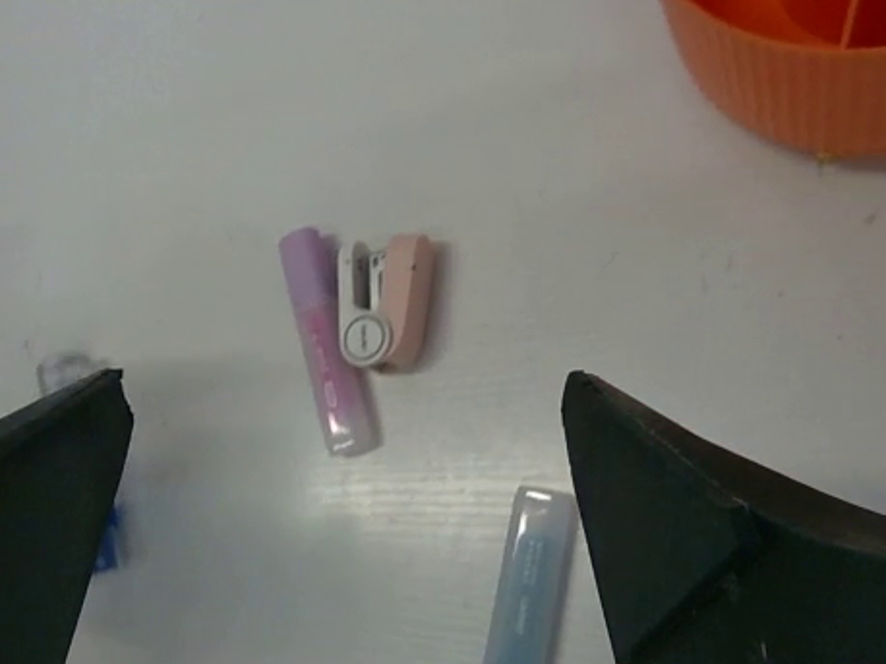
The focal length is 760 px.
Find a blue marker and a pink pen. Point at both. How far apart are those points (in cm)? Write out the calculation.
Blue marker: pixel (534, 560), depth ≈ 31.0 cm
Pink pen: pixel (310, 270), depth ≈ 38.6 cm
Difference in the image plane ≈ 15.6 cm
Depth difference = 38.6 - 31.0 = 7.6 cm
Straight-line distance = sqrt(difference in the image plane^2 + depth difference^2) = sqrt(15.6^2 + 7.6^2) = 17.4 cm
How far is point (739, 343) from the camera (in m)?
0.296
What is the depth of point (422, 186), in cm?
38.6
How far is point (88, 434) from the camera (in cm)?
12.7
